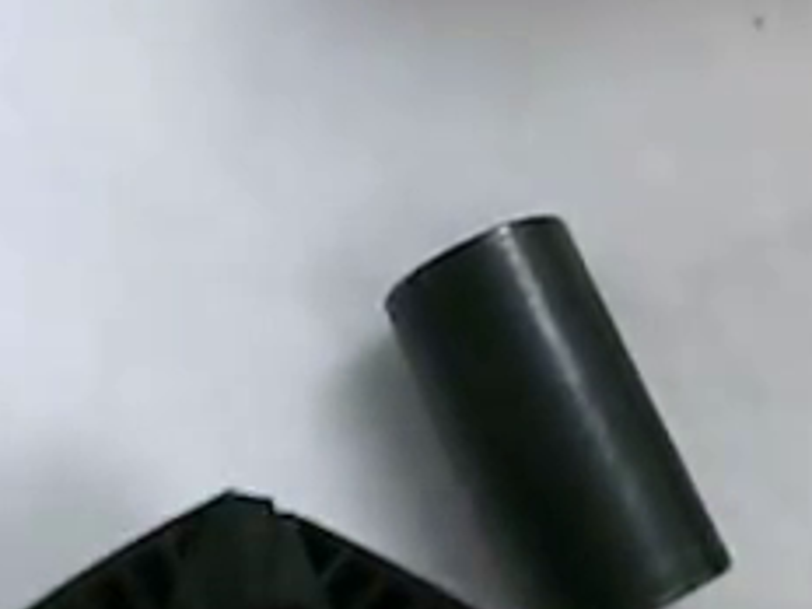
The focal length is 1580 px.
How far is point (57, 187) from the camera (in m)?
0.15
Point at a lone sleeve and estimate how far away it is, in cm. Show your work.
Pixel: (558, 425)
Endpoints: (469, 470), (642, 385)
Apparent span = √((642 − 469)² + (470 − 385)²) = 193 px
Real span ≈ 1.7 cm
Distance = focal length × real span / apparent span = 1580 × 1.7 / 193 = 13.9 cm
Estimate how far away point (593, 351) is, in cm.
13.6
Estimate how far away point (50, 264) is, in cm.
15.3
